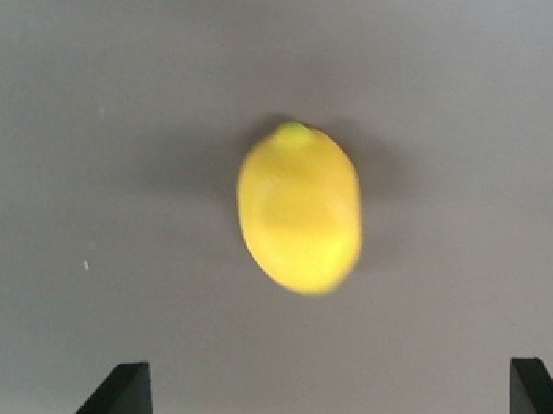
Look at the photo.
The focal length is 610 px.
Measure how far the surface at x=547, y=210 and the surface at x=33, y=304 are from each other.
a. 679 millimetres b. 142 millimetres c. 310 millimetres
c
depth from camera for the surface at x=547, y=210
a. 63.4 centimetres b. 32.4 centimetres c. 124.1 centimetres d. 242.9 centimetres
b
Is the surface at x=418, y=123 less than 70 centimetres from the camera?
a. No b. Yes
b
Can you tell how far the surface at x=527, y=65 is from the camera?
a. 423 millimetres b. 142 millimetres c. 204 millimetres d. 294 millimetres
d
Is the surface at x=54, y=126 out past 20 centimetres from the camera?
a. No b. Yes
b
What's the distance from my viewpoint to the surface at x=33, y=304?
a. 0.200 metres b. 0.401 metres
b
